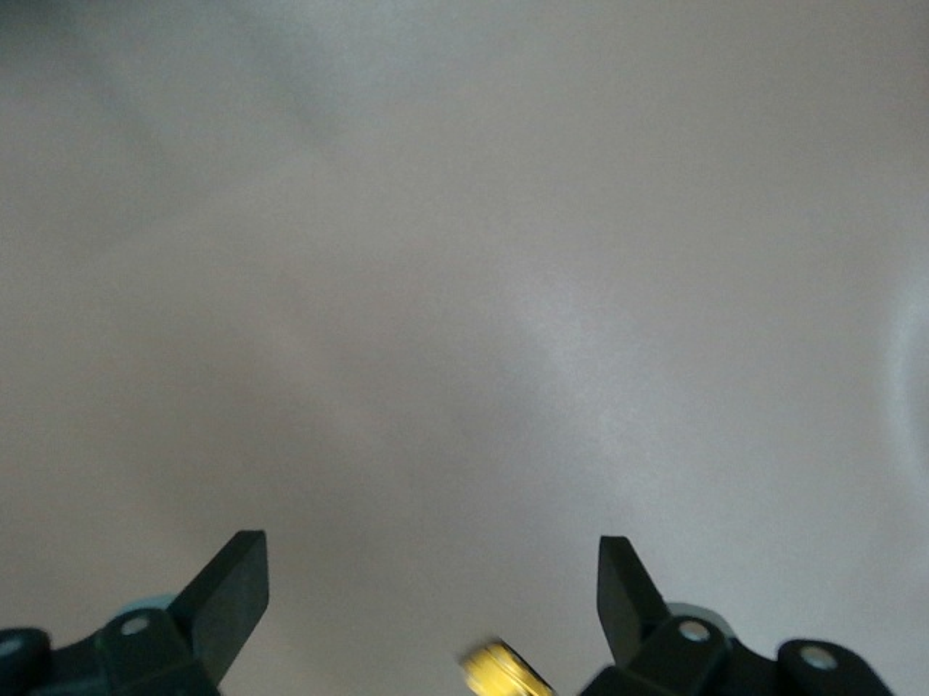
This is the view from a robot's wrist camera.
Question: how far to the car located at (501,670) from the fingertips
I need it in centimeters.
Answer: 41.7cm, roughly.

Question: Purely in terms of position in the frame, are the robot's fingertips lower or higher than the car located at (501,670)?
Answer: In the frame, the robot's fingertips appear higher than the car located at (501,670).

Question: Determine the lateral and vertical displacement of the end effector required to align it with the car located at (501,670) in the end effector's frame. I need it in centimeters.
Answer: Shift 3.9cm right and 25.7cm down.

